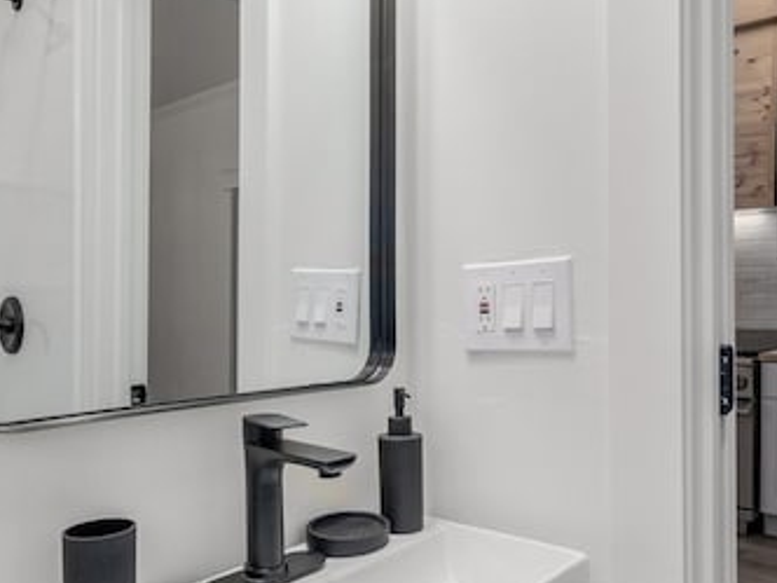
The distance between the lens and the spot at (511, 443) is 113.9 centimeters.
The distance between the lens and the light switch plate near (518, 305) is 112.0 centimeters.
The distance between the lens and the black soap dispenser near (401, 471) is 112.0 centimeters.
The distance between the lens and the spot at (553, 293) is 108.7 centimeters.
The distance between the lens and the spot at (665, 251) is 99.6 centimeters.
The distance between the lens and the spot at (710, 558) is 100.1 centimeters.
